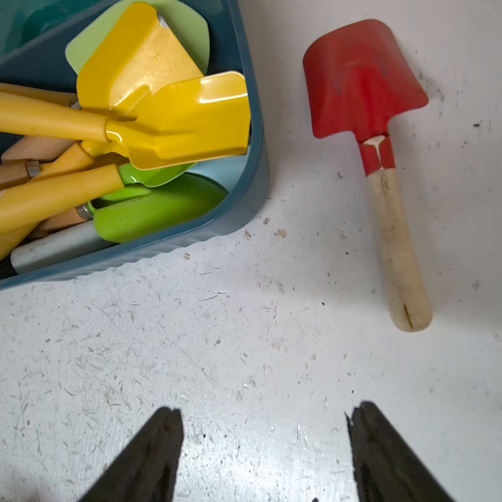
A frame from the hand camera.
Input: If a tool must reach the red shovel near (360, 86) from the side not facing the yellow shovel near (177, 122), is that right or left, from the camera's view?
Output: right
Input: Assuming x increases rightward, does the red shovel near (360, 86) have a larger x-coordinate than the image's centre pixel?
Output: yes
